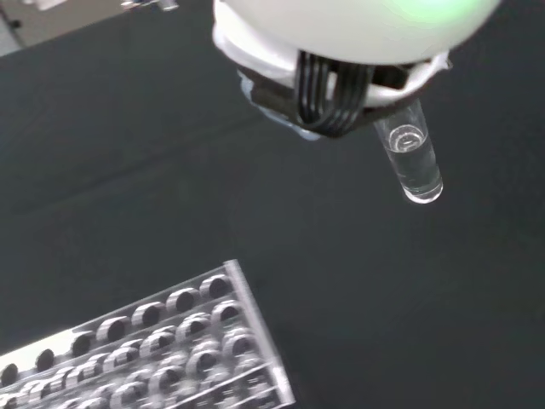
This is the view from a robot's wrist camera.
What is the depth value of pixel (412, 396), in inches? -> 14.2
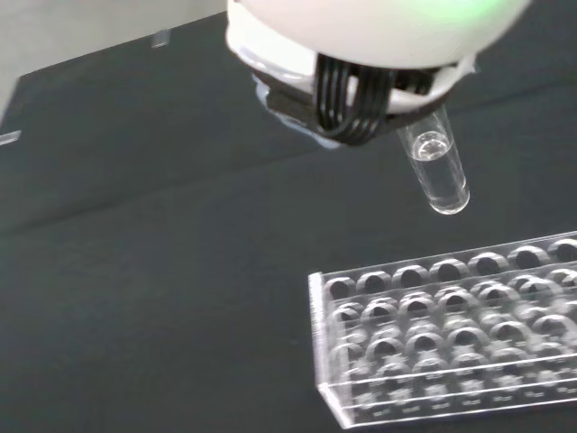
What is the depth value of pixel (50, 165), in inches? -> 26.4
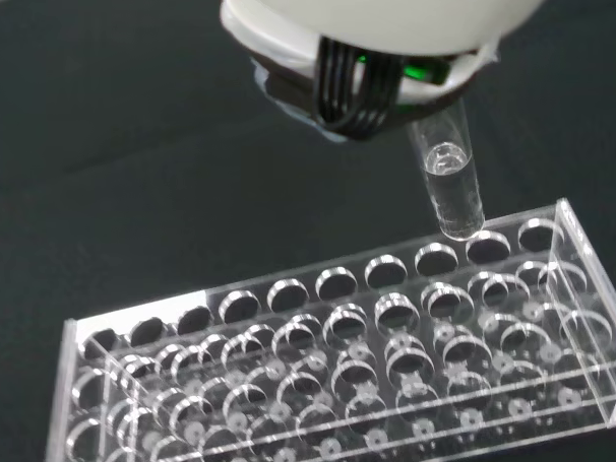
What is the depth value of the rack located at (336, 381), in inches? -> 13.3
